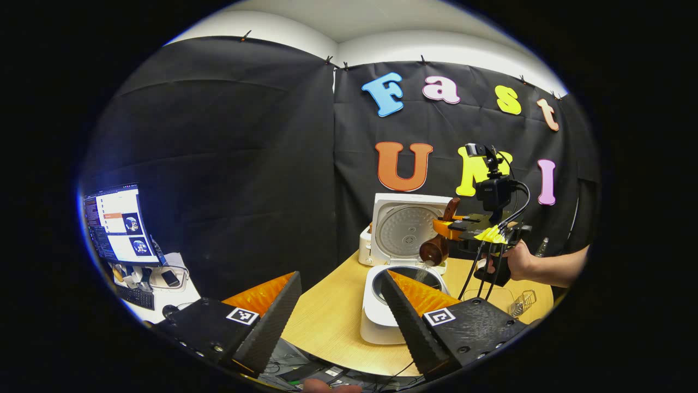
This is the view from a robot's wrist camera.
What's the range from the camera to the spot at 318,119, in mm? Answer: 857 millimetres
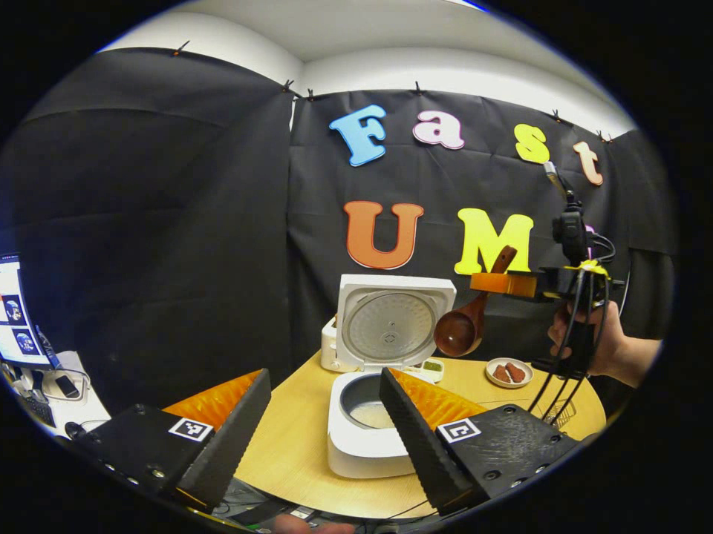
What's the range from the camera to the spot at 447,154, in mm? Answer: 809 millimetres
